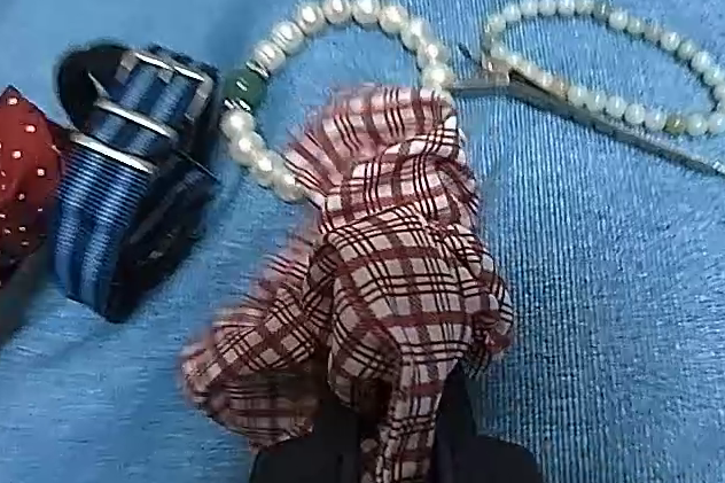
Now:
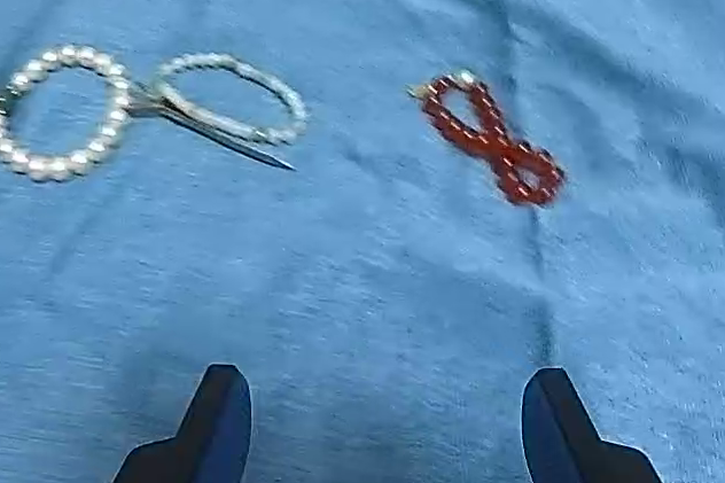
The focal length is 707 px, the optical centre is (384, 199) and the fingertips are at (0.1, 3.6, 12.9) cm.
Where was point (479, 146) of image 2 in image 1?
out of view
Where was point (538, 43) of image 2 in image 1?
out of view
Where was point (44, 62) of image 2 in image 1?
[298, 23]
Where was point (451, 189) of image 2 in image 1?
out of view
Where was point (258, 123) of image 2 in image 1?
[664, 105]
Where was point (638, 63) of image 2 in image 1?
out of view
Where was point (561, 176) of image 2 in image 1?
out of view
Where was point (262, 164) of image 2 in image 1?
[688, 173]
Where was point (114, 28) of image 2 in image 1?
out of view
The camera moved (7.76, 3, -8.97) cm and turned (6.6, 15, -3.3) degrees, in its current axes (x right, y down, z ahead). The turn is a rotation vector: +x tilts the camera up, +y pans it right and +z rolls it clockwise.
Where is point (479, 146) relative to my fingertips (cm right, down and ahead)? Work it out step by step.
Match in image 1: out of view, so can't triangulate
Estimated depth: about 26.1 cm
Right of the camera = (x - centre x) * depth / focal length = (479 - 384) * 26.1 / 707 = 3.5 cm
Down from the camera = (y - centre y) * depth / focal length = (146 - 199) * 26.1 / 707 = -2.0 cm
Offset = (right, down, depth) - fingertips = (3.5, -2.0, 26.1) - (0.1, 3.6, 12.9) = (3.4, -5.6, 13.2) cm
Would closing now pinch that exact spot? no
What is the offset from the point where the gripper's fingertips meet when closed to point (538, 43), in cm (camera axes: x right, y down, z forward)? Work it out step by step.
Match in image 1: out of view, so can't triangulate
Estimated depth: about 28.3 cm
Right of the camera: about 6.4 cm
Down from the camera: about -6.5 cm
Offset = (right, down, depth) - fingertips = (6.4, -6.5, 28.3) - (0.1, 3.6, 12.9) = (6.3, -10.1, 15.4) cm
Would closing now pinch that exact spot? no
